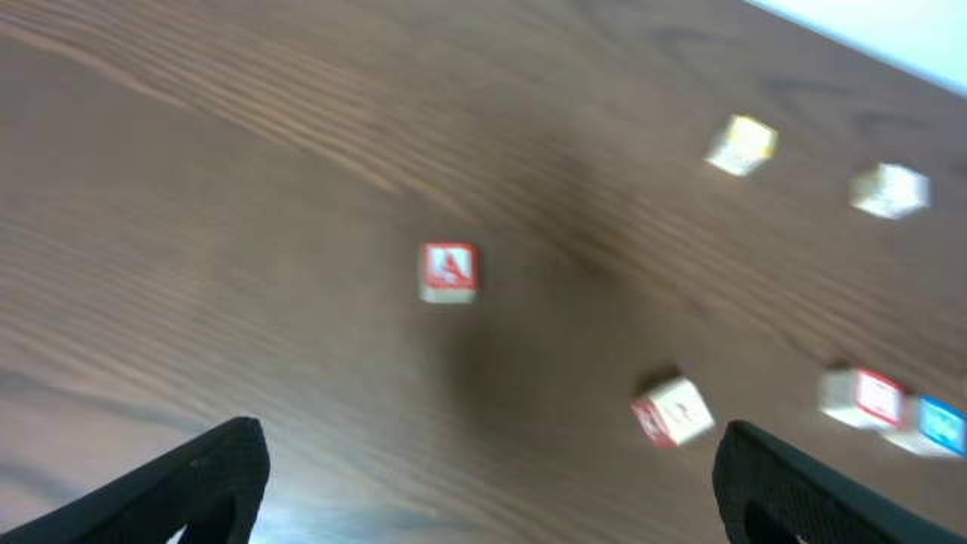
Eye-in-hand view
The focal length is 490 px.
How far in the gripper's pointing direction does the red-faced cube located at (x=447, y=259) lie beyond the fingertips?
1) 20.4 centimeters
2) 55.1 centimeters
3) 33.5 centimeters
1) 20.4 centimeters
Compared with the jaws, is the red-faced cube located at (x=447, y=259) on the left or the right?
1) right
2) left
2) left
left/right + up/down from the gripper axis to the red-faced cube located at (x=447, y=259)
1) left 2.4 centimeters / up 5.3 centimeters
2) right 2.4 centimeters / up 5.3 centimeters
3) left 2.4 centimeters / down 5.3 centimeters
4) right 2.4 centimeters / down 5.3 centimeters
3) left 2.4 centimeters / down 5.3 centimeters
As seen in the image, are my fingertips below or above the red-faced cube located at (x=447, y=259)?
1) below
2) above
1) below
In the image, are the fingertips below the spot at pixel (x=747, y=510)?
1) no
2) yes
1) no
